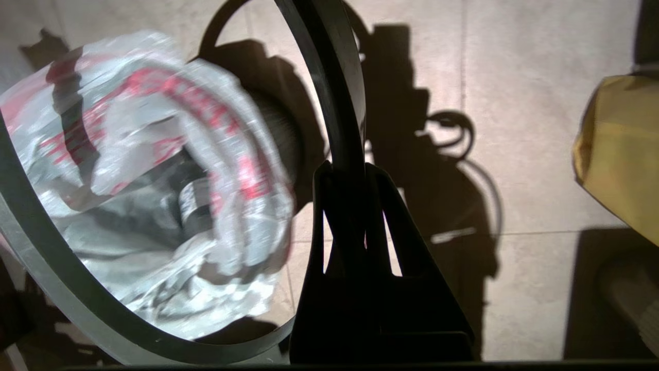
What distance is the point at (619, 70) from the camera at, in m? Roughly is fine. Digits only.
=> 0.44
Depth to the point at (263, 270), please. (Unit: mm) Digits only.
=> 295
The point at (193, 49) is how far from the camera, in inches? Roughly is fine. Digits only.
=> 21
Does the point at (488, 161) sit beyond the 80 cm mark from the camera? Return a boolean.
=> False
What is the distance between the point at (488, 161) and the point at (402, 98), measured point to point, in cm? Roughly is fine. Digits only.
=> 16
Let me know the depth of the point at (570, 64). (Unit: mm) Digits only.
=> 446
